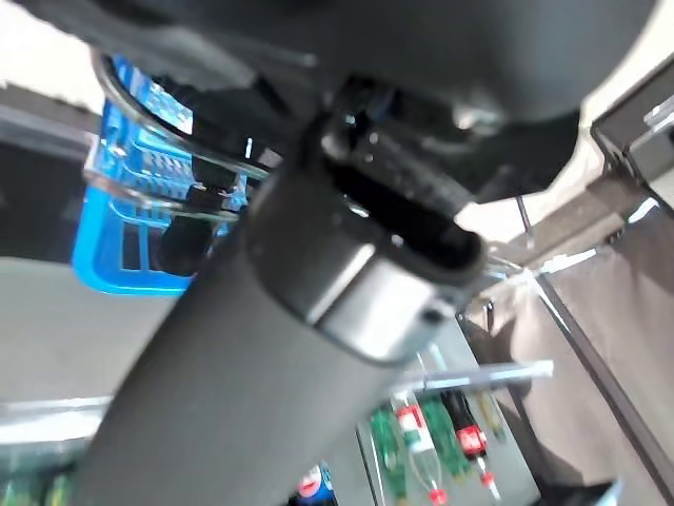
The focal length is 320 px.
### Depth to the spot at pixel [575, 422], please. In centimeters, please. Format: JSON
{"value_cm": 127.0}

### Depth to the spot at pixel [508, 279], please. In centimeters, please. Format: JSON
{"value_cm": 140.2}

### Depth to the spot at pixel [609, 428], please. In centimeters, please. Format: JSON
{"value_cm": 119.2}

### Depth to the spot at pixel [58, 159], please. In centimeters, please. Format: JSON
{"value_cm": 47.1}

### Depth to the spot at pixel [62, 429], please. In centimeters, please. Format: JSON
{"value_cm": 33.5}

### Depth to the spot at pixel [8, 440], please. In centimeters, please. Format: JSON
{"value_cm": 30.7}

